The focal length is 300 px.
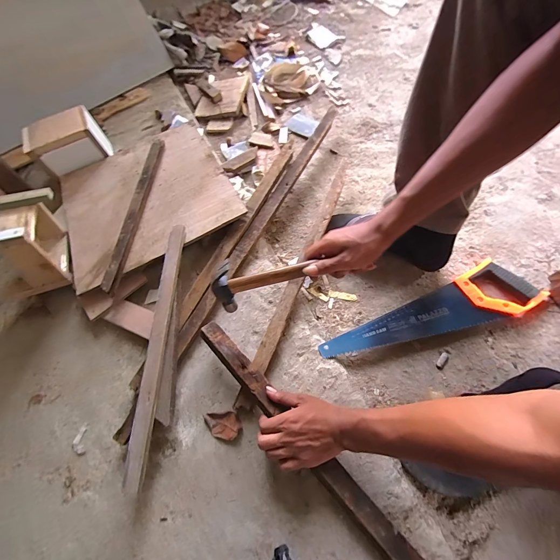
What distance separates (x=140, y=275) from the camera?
0.638 metres

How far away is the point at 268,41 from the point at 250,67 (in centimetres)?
16.7

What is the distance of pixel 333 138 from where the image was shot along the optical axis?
851 millimetres

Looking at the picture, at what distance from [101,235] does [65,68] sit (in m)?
0.720

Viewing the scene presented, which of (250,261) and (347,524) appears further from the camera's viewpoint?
(250,261)

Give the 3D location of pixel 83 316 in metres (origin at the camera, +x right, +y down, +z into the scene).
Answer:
(-0.407, 0.077, 0.631)

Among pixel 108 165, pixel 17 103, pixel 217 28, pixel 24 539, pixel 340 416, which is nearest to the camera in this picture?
pixel 340 416

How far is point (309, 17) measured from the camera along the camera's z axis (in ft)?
3.708

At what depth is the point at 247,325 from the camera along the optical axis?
595mm

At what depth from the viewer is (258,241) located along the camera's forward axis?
67.3cm

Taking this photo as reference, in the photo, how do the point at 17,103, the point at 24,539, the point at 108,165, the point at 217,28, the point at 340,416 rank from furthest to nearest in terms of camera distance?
the point at 217,28
the point at 17,103
the point at 108,165
the point at 24,539
the point at 340,416

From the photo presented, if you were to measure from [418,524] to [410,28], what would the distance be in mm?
1382

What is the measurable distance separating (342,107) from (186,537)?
41.58 inches

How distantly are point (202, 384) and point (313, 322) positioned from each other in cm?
23.8

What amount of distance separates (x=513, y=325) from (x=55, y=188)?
1.121 metres

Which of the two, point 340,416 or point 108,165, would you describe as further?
point 108,165

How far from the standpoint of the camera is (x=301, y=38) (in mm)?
1089

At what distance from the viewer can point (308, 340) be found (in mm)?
579

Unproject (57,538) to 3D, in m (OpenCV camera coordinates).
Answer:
(-0.346, 0.402, 0.473)

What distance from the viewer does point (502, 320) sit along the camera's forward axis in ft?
1.907

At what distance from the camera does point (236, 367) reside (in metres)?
0.507

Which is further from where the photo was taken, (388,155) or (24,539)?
(388,155)

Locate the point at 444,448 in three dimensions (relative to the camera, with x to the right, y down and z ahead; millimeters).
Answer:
(157, 161, 290)
